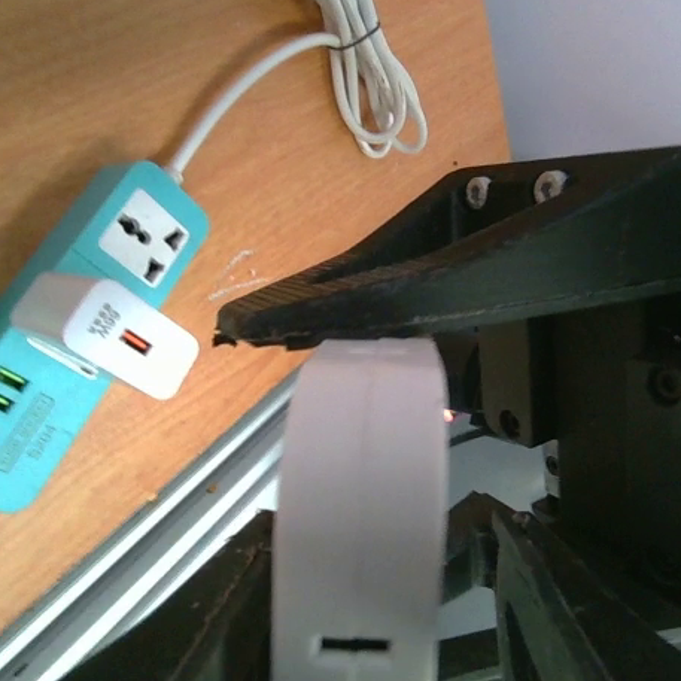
Which side of the frame, right or left, is free of the teal power strip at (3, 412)? Answer: Right
To line up the gripper with the teal power strip, which way, right or left, should the teal power strip be moved in the camera's view? Answer: Right
